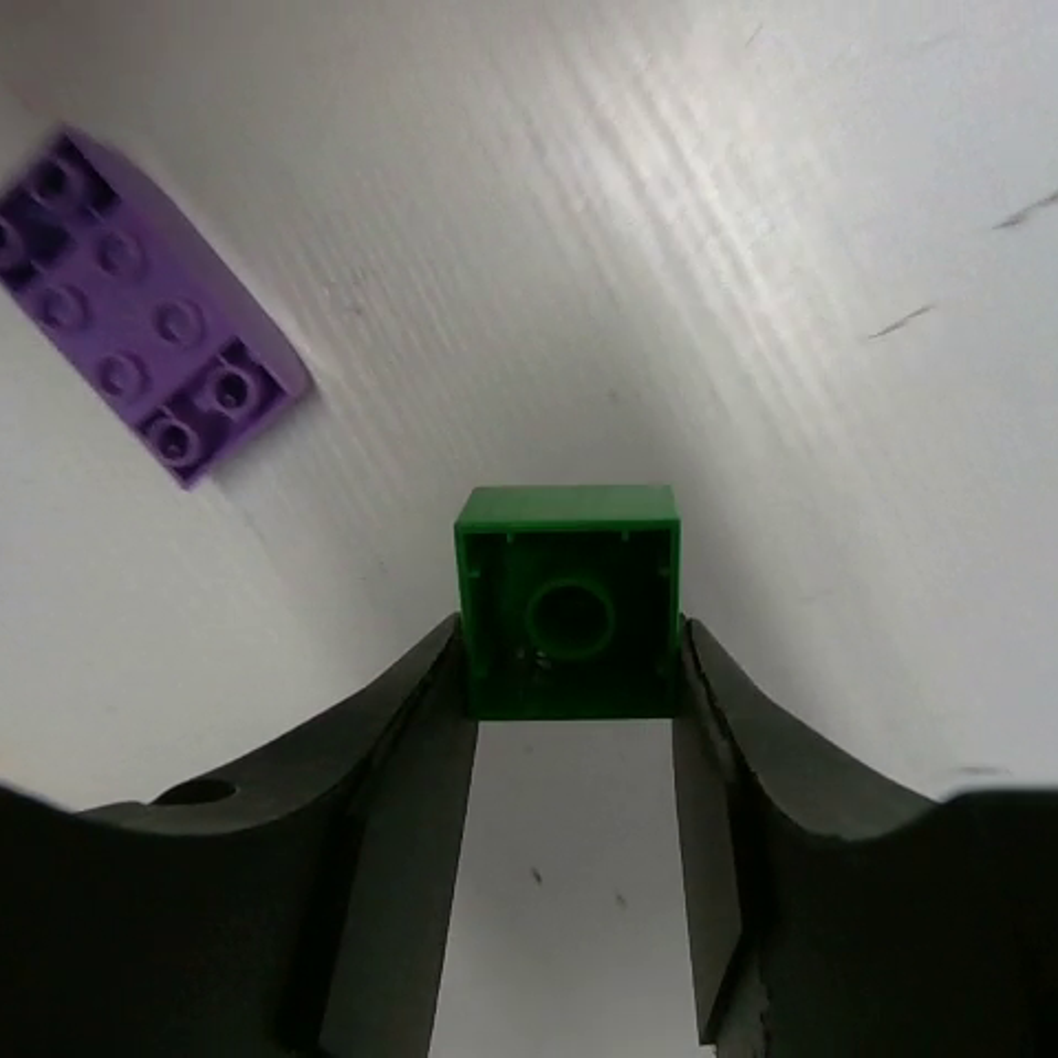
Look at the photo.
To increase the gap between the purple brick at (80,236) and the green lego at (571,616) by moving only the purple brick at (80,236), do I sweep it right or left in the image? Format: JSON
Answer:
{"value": "left"}
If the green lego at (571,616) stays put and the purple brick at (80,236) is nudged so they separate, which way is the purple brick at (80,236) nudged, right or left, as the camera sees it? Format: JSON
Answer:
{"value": "left"}
